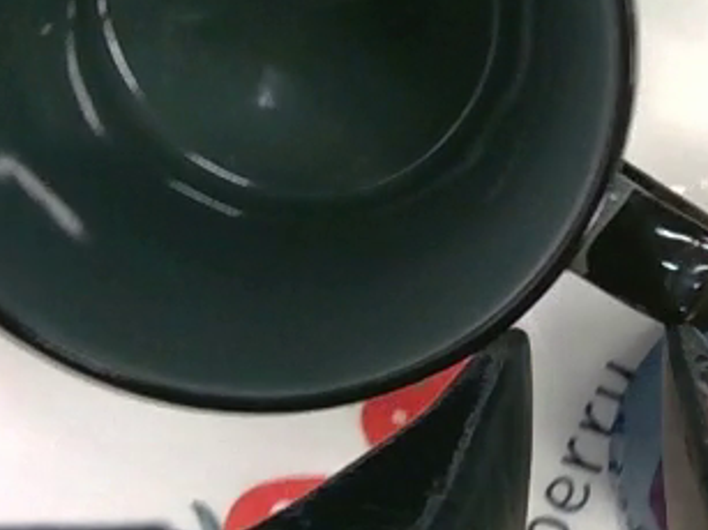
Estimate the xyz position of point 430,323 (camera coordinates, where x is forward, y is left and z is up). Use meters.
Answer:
(0.135, -0.010, -0.008)

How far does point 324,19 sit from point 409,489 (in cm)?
11.2

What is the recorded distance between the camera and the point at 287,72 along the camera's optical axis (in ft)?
0.60

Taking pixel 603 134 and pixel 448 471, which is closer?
pixel 448 471

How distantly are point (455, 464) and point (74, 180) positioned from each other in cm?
8.6

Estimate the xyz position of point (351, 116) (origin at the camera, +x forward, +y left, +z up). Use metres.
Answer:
(0.185, 0.000, 0.027)

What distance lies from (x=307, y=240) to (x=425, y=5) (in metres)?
0.05

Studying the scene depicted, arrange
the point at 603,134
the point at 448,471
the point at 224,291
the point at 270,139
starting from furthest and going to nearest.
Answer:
the point at 270,139 → the point at 224,291 → the point at 603,134 → the point at 448,471

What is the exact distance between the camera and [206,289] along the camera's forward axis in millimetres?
152

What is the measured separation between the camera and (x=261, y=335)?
143mm

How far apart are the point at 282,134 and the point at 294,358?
0.06 m

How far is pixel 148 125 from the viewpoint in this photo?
0.18 meters

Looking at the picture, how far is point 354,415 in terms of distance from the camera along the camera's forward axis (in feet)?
0.76

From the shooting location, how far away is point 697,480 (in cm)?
9.4

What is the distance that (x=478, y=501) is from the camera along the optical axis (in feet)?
0.29

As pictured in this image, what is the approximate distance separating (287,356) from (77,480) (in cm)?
11.7

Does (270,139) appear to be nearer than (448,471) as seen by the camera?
No

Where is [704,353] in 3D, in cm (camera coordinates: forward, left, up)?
(12.3, -4.5, -1.2)

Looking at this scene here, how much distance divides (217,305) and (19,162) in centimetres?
3.3

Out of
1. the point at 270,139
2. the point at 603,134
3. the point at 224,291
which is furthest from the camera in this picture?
the point at 270,139

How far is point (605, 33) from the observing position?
0.410ft

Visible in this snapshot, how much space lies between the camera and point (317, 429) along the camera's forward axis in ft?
0.77

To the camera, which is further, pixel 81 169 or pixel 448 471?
pixel 81 169
